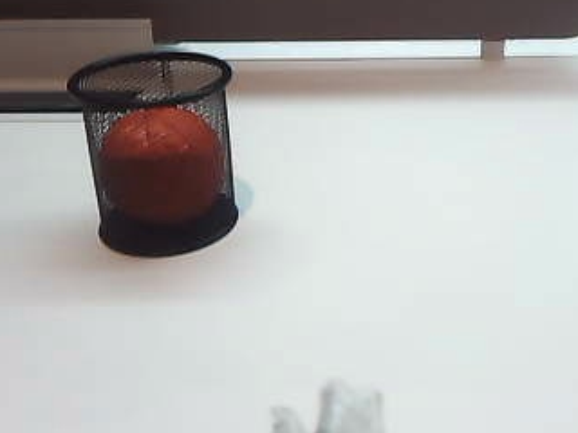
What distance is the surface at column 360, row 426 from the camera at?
Approx. 0.36 m.
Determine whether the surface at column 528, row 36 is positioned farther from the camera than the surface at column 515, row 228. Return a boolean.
True
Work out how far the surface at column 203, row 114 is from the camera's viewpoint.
Approx. 0.48 m.
